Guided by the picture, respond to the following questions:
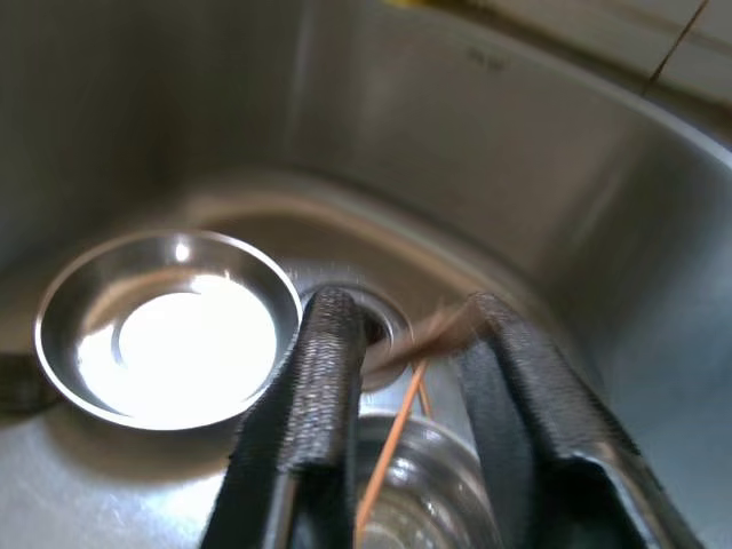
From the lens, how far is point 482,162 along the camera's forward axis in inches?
15.19

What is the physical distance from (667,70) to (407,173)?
212 millimetres

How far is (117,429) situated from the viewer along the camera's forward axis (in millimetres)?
287

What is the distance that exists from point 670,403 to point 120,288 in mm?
370

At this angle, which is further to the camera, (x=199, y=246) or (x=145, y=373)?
(x=199, y=246)

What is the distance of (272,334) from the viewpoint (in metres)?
0.347

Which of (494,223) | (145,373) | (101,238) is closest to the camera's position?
(145,373)

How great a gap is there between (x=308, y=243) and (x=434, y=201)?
0.403ft

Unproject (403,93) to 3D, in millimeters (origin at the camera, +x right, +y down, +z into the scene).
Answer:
(30, -144, 381)

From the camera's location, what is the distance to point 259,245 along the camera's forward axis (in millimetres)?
411

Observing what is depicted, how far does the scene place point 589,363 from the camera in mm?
355

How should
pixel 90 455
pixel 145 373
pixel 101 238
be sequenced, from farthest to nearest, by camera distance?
pixel 101 238, pixel 145 373, pixel 90 455

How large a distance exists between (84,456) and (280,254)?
0.208 m

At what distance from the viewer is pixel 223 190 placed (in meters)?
0.415

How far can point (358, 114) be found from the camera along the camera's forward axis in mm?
404

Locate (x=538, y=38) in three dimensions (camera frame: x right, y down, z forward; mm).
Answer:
(132, -178, 358)

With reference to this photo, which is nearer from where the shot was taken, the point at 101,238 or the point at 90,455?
the point at 90,455

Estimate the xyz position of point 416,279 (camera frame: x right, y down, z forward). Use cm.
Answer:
(4.7, 1.1, 43.3)

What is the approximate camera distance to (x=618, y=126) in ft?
1.054

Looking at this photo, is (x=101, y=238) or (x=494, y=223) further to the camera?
(x=494, y=223)

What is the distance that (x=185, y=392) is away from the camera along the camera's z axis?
12.12 inches

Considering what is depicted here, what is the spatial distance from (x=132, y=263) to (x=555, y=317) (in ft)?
1.112

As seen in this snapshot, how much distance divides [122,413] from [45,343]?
6.4cm
